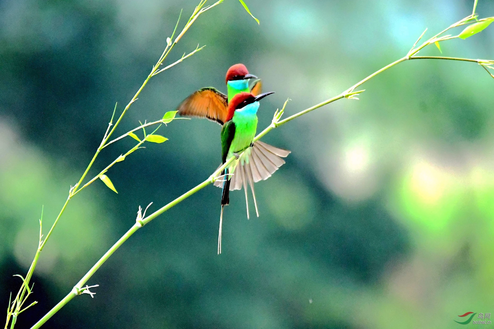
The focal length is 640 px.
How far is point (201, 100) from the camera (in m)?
1.267
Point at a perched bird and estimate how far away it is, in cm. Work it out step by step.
Pixel: (236, 133)
Endpoints: (229, 68), (257, 215)
Apparent size = √((257 − 229)² + (215 − 68)²) = 150 px
Actual size ≈ 26.0 cm
Depth = focal length × actual size ÷ apparent size = 640 × 26.0 ÷ 150 = 110.9 cm
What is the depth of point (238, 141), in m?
1.093
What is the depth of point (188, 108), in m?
1.256
